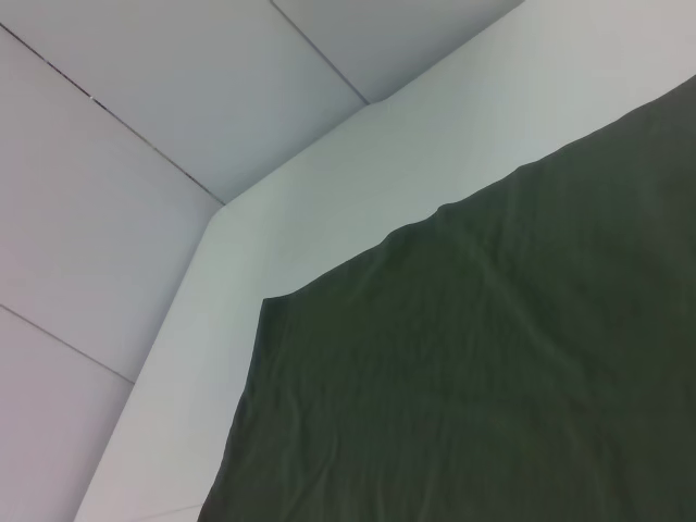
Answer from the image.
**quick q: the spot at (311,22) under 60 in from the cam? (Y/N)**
Y.

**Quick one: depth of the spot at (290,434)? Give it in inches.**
23.6 in.

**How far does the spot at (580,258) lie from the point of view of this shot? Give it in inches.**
18.7 in.

